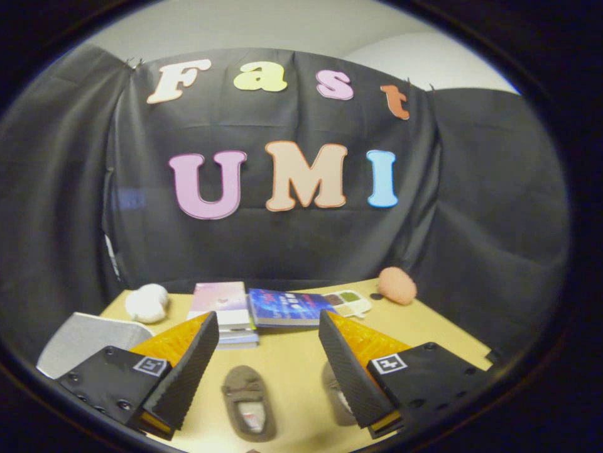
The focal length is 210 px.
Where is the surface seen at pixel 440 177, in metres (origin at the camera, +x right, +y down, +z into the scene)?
(0.795, -0.317, 0.937)

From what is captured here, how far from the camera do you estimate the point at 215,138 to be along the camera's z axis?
722mm

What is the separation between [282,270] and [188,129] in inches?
32.61

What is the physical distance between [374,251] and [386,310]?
390 mm

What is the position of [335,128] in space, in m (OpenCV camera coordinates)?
(0.164, -0.494, 0.811)

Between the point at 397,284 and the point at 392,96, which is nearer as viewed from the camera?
the point at 397,284

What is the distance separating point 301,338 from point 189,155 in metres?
0.865

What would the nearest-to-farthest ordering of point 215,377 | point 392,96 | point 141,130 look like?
point 215,377 < point 141,130 < point 392,96

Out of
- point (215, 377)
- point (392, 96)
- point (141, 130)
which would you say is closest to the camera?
point (215, 377)

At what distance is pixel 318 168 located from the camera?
83.4 cm

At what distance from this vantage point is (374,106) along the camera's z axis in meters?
0.818

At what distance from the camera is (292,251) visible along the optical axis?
0.885 meters

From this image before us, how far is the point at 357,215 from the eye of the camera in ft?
3.016

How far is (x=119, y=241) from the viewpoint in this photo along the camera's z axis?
66.9 centimetres

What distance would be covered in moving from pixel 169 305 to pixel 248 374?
0.447 metres

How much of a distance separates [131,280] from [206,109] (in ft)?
3.237

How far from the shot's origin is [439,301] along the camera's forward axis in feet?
2.998

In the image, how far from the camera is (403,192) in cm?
94.4

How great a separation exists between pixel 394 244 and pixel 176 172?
1096 mm

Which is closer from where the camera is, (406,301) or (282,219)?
(406,301)

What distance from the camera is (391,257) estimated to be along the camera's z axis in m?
0.999

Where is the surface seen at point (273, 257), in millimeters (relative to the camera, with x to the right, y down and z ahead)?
(-119, 150, 872)
